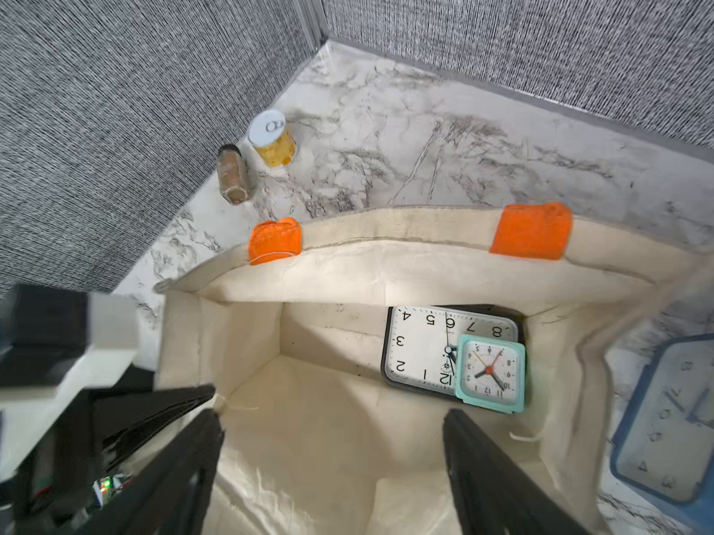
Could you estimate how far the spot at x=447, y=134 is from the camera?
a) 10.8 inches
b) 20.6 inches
b

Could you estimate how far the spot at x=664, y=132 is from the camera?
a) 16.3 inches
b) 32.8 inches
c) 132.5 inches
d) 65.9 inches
a

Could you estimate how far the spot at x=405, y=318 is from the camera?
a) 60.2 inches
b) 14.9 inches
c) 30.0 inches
b

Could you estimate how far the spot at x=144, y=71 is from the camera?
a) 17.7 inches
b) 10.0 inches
a

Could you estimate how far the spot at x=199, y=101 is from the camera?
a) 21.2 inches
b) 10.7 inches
a

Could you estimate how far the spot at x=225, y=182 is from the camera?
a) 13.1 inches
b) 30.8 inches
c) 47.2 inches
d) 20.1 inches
d

